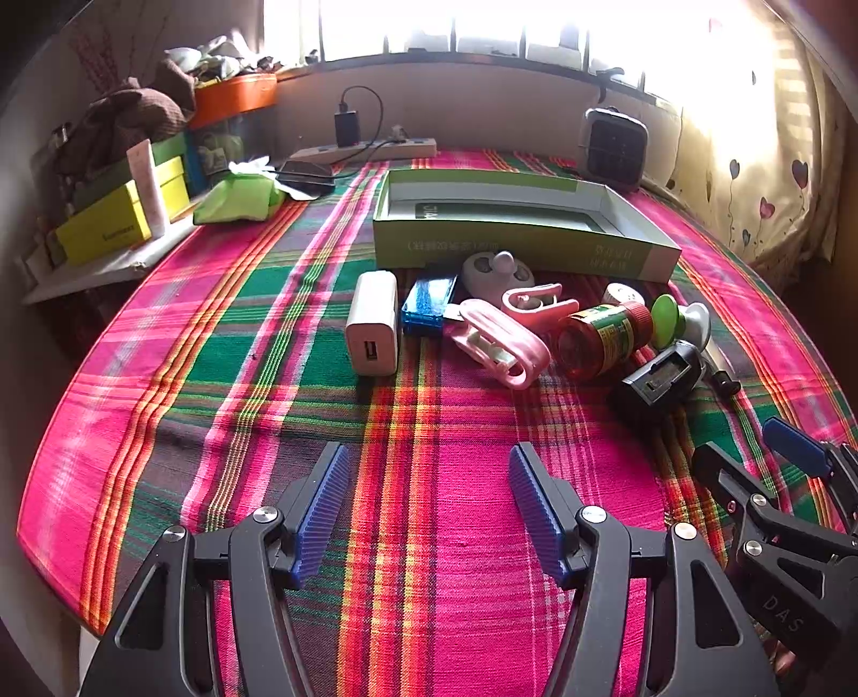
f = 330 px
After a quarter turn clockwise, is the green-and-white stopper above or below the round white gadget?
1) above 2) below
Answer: 2
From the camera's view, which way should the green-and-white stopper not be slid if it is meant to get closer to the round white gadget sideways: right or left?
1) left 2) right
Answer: 2
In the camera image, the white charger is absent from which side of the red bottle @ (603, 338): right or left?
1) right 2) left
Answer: 1
